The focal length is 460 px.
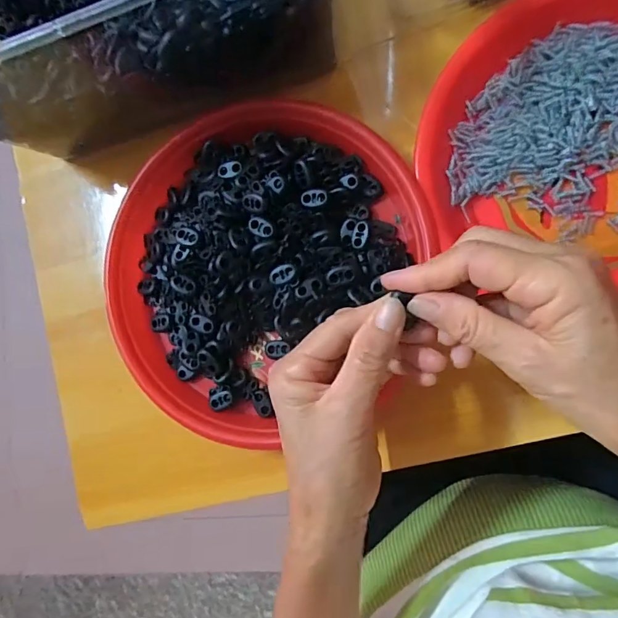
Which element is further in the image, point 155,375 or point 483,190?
point 155,375

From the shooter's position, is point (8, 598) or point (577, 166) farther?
point (8, 598)

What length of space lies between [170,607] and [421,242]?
937mm

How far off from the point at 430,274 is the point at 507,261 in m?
0.034

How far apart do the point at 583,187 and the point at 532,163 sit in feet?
0.117

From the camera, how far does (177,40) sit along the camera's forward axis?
280 mm

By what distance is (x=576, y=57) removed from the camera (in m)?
0.296

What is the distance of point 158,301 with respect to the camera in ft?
1.189

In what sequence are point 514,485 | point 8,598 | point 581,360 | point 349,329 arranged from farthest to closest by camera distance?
1. point 8,598
2. point 514,485
3. point 349,329
4. point 581,360

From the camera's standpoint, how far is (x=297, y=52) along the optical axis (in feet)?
1.024

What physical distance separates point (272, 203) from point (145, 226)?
11.5cm

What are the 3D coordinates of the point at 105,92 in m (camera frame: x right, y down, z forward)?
(-0.139, -0.148, 0.314)

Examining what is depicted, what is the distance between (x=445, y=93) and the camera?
299 millimetres

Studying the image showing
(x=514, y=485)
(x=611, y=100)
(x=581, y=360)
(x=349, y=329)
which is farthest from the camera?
(x=514, y=485)

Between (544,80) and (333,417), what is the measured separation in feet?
0.852

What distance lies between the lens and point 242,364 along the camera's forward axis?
344 millimetres

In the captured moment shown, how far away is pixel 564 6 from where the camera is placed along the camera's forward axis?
297 millimetres

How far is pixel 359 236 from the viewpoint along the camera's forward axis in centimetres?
31.9

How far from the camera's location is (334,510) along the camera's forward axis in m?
0.229

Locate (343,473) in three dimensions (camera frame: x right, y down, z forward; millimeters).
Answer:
(17, 81, 226)

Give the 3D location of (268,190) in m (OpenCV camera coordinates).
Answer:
(-0.028, -0.082, 0.318)

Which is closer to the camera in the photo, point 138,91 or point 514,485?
point 138,91

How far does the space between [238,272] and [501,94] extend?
0.710 feet
